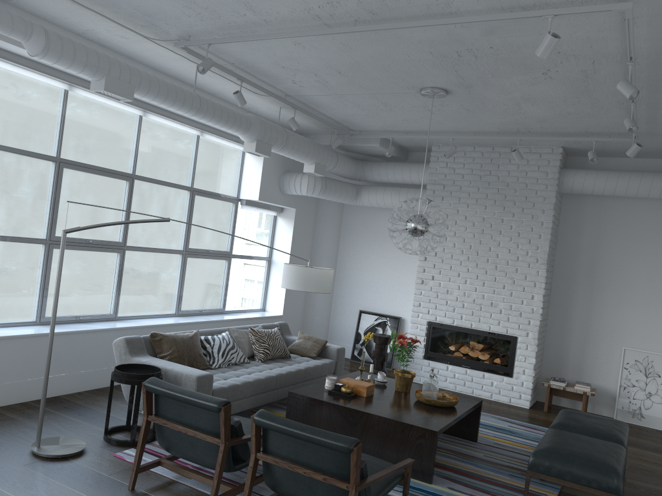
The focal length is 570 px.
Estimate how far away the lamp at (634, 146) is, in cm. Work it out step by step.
Opposite edges: (636, 134), (626, 155)
True span ≈ 22.4 cm
Apparent span = sqrt((636 - 626)^2 + (155 - 134)^2) = 23 px
Distance = focal length * true span / apparent span = 570 * 22.4 / 23 = 555.1 cm
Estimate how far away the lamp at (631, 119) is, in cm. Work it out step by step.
Opposite edges: (631, 101), (636, 132)
True span ≈ 26.3 cm
Apparent span = sqrt((636 - 631)^2 + (132 - 101)^2) = 31 px
Distance = focal length * true span / apparent span = 570 * 26.3 / 31 = 483.6 cm
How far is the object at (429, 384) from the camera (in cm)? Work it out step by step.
Opposite edges: (432, 368), (432, 399)
True span ≈ 27.8 cm
Apparent span = 399 - 368 = 31 px
Distance = focal length * true span / apparent span = 570 * 27.8 / 31 = 511.2 cm
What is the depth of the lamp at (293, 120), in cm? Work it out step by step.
Opposite edges: (294, 109), (298, 129)
True span ≈ 22.3 cm
Apparent span = sqrt((298 - 294)^2 + (129 - 109)^2) = 20 px
Distance = focal length * true span / apparent span = 570 * 22.3 / 20 = 635.5 cm
